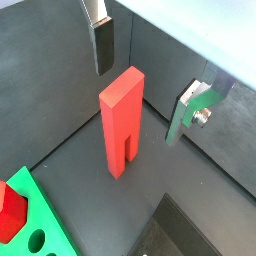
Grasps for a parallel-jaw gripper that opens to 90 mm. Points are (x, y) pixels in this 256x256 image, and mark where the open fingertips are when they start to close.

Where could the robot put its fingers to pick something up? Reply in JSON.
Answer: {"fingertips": [[94, 109], [150, 103]]}

